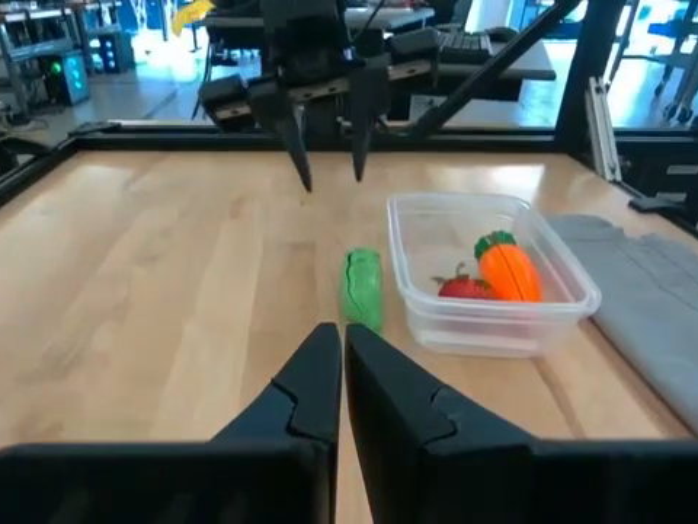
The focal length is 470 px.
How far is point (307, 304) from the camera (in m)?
0.367
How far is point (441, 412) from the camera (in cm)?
6.5
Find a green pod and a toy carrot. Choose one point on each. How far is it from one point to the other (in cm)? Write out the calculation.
Green pod: pixel (361, 286), depth ≈ 34.9 cm
Toy carrot: pixel (506, 267), depth ≈ 34.3 cm
Difference in the image plane ≈ 10.6 cm
Depth difference = 34.9 − 34.3 = 0.6 cm
Total distance = √(difference in the image plane² + depth difference²) = √(10.6² + 0.6²) = 10.6 cm
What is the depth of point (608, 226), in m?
0.428
